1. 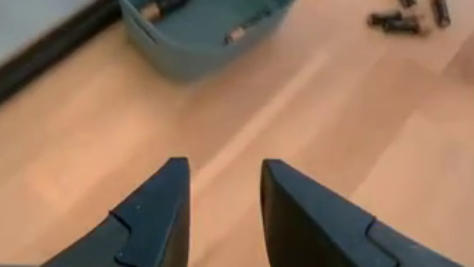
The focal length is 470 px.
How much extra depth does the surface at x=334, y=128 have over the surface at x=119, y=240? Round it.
Around 32cm, I think.

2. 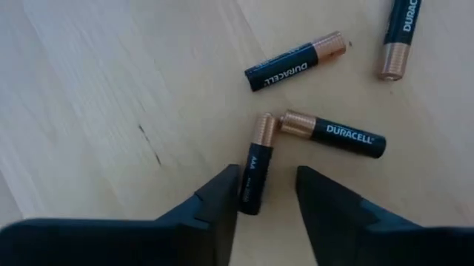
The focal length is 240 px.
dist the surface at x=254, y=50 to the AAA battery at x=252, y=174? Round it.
I'd say 5cm.

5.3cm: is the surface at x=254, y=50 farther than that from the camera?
yes

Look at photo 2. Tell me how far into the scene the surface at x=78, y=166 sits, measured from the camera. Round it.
Depth: 11cm.

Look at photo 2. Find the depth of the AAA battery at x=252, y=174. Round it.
I'd say 10cm.

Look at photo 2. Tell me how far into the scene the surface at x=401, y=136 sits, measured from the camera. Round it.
About 10cm.

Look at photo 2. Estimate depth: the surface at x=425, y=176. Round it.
Looks like 10cm.

